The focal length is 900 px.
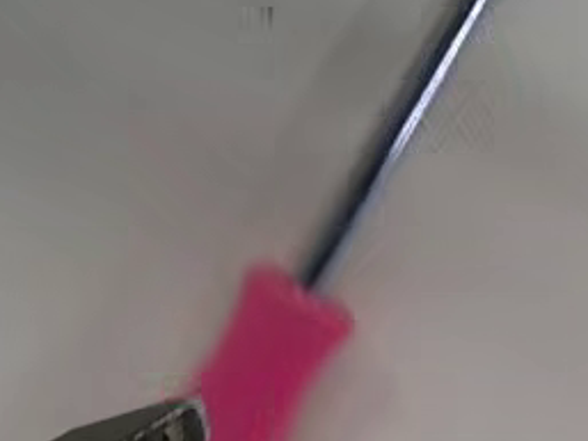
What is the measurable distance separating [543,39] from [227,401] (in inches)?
2.79

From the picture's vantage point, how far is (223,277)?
13.6cm

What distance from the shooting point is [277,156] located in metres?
0.135

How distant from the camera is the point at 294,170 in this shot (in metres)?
0.134

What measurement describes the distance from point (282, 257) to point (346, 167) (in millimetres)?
16

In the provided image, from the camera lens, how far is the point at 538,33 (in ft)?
0.428

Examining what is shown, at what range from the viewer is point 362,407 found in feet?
0.441

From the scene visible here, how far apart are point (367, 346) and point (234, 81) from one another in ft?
0.141

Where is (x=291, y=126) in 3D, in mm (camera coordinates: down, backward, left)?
(-13, -134, 0)

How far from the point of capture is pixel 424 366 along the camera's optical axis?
13.4cm

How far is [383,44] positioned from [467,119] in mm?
16

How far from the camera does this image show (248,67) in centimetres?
13.4

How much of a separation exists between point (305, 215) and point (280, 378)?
2.5 cm

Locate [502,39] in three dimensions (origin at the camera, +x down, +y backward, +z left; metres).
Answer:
(-0.026, -0.131, -0.030)

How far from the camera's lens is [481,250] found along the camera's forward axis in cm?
13.2

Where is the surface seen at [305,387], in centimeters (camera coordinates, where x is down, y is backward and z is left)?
(2.5, -13.5, -0.2)

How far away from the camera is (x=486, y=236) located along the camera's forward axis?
132mm
